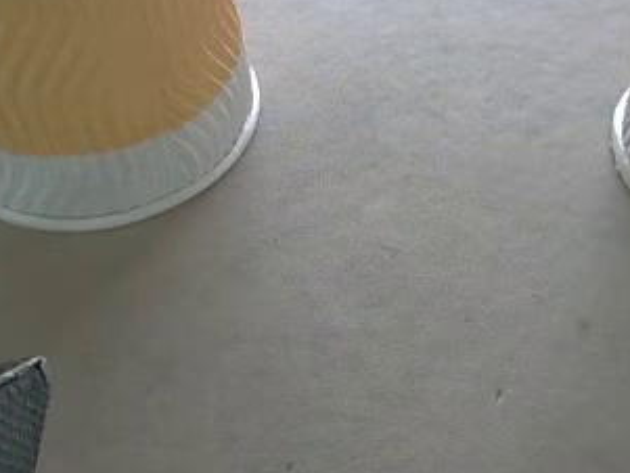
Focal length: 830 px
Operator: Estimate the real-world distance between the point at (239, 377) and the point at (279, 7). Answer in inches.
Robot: 4.7 inches
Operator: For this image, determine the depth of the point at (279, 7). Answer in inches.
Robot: 9.2 inches
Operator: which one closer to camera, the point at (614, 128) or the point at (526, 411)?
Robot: The point at (526, 411)
